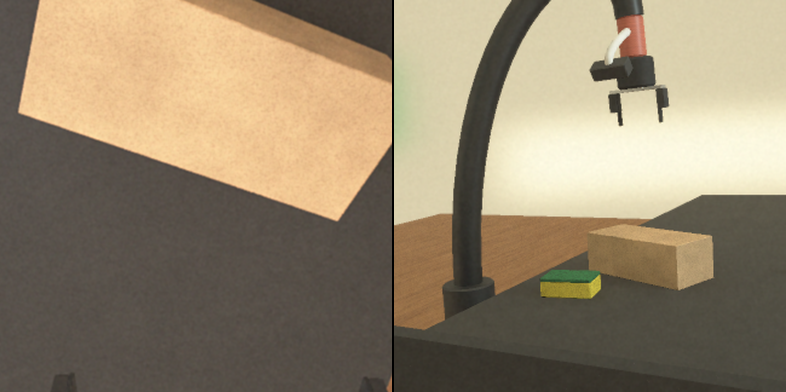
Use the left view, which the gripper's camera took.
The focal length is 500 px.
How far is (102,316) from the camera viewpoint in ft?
1.677

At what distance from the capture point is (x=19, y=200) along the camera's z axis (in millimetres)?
431

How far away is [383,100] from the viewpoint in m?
0.296

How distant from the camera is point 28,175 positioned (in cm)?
41.7

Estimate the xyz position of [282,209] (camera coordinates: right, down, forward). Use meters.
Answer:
(0.074, 0.012, 0.432)

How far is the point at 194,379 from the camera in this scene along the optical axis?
0.566m

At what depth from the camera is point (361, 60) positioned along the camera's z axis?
310mm

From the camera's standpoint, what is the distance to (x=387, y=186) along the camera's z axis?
0.417m

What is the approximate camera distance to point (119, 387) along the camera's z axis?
57.7cm

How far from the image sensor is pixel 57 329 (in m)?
0.523

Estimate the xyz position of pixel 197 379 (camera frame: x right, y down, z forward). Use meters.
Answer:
(0.001, 0.210, 0.566)

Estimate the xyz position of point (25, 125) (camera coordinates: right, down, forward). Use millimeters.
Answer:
(-135, -55, 391)
